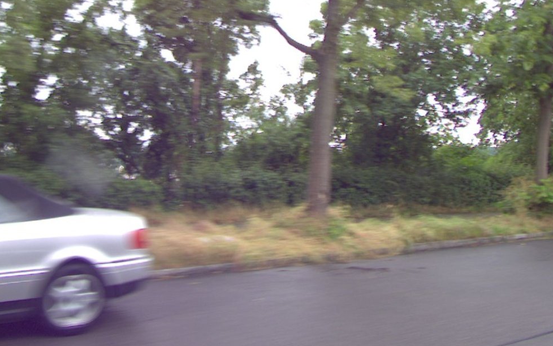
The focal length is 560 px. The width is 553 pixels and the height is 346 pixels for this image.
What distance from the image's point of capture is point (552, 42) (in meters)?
15.1

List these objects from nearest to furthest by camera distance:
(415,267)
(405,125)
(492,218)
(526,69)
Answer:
(415,267)
(492,218)
(526,69)
(405,125)

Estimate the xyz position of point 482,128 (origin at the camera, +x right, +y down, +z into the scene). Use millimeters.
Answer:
(11026, -2409, 33056)

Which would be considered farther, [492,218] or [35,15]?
[492,218]

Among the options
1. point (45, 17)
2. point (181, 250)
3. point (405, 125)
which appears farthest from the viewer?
point (405, 125)

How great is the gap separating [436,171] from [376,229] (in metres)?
9.03

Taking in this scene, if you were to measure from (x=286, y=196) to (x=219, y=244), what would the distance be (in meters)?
7.27

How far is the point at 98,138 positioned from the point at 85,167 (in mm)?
5196

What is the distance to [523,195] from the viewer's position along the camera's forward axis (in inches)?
585

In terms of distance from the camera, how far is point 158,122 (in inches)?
745

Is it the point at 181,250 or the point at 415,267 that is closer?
the point at 181,250

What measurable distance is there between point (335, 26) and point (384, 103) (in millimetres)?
5716

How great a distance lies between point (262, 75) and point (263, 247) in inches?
527

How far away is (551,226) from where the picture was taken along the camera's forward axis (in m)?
13.9

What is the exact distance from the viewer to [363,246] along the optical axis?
977 centimetres

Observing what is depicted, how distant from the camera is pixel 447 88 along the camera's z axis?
51.2 ft

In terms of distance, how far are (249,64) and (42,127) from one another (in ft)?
35.9

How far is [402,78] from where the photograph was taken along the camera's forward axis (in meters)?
16.1

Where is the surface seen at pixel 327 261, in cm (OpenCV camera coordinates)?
(77, 133, 915)

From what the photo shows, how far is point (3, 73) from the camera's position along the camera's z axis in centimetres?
1155

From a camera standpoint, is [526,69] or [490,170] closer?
[526,69]

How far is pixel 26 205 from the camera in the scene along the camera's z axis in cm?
448

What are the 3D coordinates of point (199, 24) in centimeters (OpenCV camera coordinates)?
(-144, -268, 1030)
